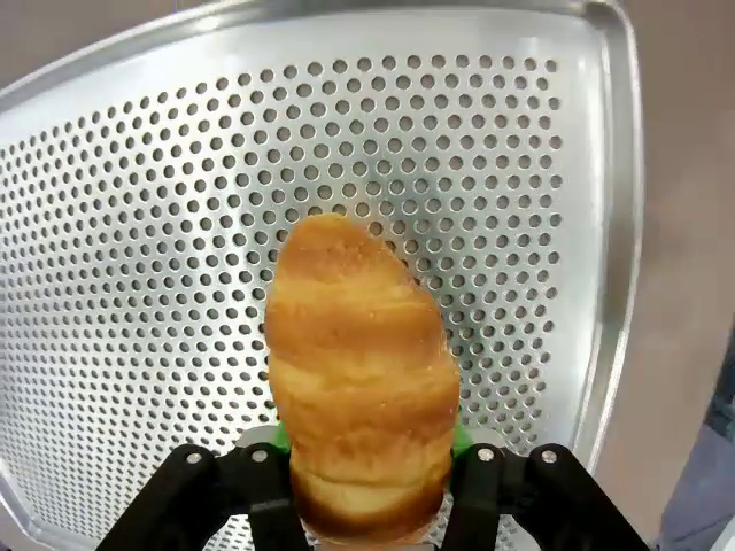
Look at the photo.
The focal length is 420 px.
Please determine whether the spot at column 277, row 251 is closer to the camera than the croissant.
no
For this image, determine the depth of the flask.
I don't see any flask in this image.
Check: the spot at column 206, row 458 nearer than 6 centimeters to camera?
no
what depth is the tray seen at column 139, row 288 at
15.2 centimeters
